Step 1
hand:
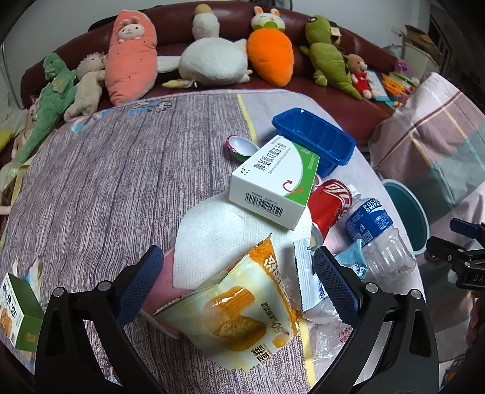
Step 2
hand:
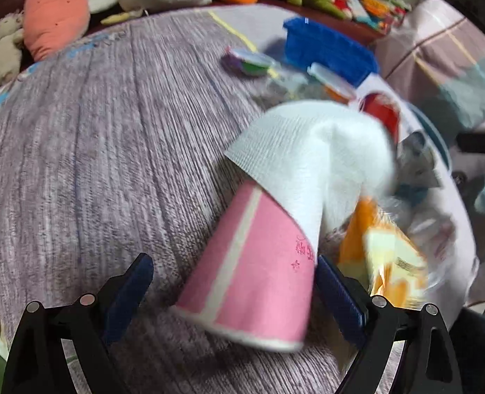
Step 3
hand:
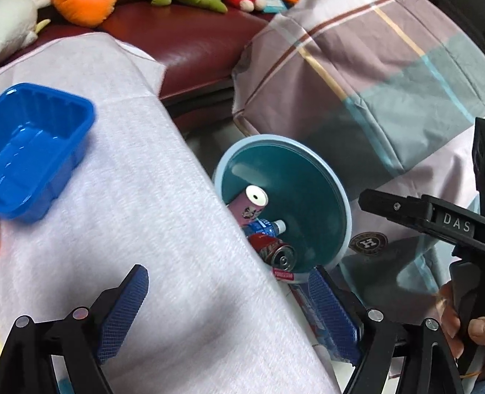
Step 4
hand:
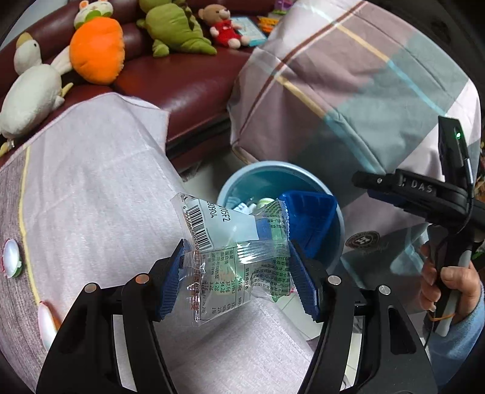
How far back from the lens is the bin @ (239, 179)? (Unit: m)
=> 0.321
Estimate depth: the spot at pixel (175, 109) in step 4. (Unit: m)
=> 0.441
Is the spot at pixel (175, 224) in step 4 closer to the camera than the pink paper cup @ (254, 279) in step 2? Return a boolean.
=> False
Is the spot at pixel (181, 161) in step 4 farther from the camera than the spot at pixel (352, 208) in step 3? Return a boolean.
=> True
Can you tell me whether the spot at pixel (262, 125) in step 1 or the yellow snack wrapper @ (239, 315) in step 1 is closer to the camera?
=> yellow snack wrapper @ (239, 315) in step 1
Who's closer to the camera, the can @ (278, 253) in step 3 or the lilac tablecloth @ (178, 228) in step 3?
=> lilac tablecloth
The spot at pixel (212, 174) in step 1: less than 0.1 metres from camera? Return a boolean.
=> False
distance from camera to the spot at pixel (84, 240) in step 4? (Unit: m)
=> 0.160
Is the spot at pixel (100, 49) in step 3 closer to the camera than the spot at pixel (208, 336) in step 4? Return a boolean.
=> False
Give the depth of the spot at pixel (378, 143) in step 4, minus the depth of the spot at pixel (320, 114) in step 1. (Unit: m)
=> -0.202
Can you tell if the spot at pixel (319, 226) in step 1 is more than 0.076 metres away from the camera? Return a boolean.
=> True
